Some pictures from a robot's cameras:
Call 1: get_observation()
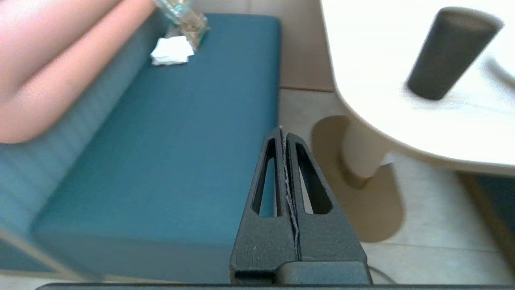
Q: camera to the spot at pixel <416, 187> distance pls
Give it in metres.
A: 1.195 m.
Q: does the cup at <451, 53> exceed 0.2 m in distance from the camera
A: Yes.
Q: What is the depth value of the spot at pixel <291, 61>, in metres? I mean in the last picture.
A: 1.557 m.
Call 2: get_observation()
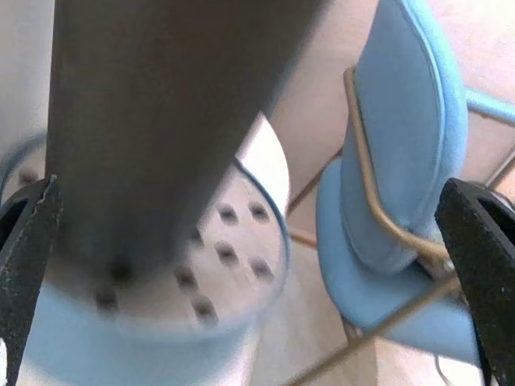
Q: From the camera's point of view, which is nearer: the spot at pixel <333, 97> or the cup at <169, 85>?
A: The cup at <169, 85>.
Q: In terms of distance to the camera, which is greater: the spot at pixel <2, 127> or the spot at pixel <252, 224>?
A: The spot at pixel <252, 224>.
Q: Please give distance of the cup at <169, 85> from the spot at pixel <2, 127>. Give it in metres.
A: 0.079 m.
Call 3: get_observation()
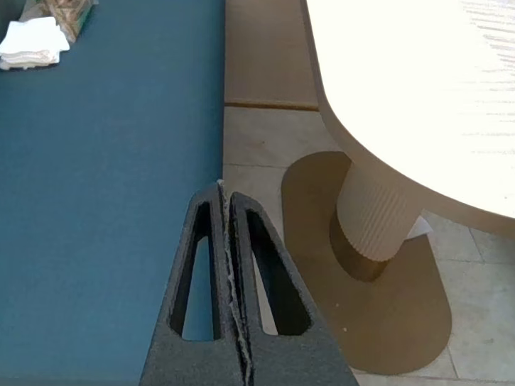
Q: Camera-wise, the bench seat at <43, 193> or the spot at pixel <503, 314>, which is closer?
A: The bench seat at <43, 193>.
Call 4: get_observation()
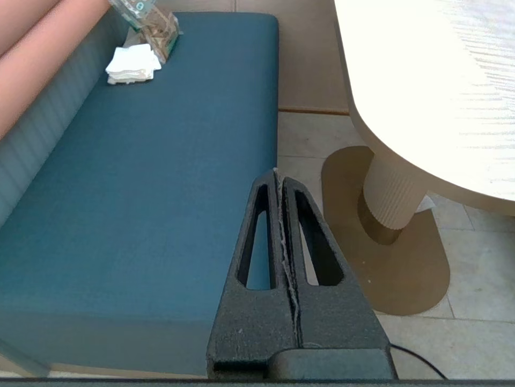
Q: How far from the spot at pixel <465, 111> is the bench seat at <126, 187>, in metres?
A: 0.607 m.
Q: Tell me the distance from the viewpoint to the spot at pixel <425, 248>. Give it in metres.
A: 1.150 m.
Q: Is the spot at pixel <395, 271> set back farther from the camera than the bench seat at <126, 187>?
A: Yes.
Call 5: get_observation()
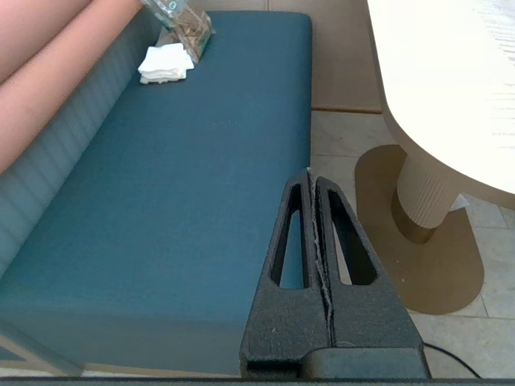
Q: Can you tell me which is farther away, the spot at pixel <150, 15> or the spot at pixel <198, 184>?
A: The spot at pixel <150, 15>.
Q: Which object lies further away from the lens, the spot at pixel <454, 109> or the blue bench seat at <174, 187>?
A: The blue bench seat at <174, 187>.
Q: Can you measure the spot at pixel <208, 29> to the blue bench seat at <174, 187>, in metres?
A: 0.653 m.
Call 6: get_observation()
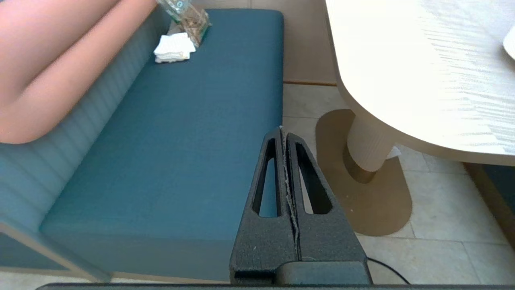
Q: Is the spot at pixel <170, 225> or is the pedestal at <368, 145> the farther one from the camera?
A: The pedestal at <368, 145>.
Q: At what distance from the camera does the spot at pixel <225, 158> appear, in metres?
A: 0.686 m.
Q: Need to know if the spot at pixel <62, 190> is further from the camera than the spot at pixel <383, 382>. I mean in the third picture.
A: No.
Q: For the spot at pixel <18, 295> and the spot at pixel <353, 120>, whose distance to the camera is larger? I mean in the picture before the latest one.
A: The spot at pixel <353, 120>.
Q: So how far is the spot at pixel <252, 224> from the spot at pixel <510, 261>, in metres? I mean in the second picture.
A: 0.143 m.
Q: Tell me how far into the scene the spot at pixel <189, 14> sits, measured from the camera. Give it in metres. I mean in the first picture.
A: 1.043 m.
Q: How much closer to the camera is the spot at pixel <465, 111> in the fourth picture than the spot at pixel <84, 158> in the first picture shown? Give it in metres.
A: 0.257 m.
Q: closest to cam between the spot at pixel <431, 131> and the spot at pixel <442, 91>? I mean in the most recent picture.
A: The spot at pixel <431, 131>.
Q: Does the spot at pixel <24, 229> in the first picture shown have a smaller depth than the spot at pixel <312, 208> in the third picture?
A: Yes.
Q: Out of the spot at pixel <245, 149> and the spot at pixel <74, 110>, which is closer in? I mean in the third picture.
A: The spot at pixel <74, 110>.
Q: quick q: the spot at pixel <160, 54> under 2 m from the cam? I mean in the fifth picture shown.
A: Yes.
